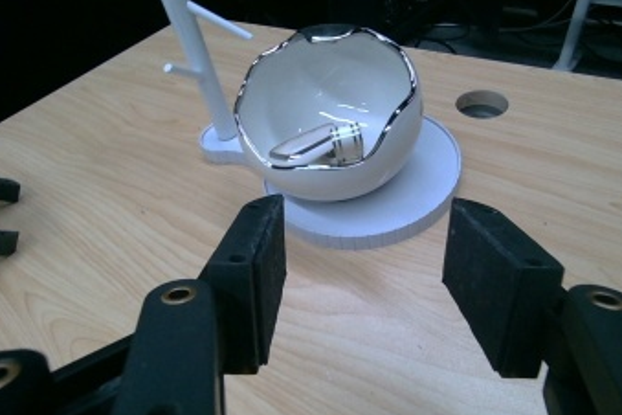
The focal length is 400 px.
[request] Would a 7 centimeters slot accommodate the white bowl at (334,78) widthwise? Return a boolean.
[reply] False
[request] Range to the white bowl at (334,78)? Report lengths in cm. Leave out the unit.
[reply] 33.1
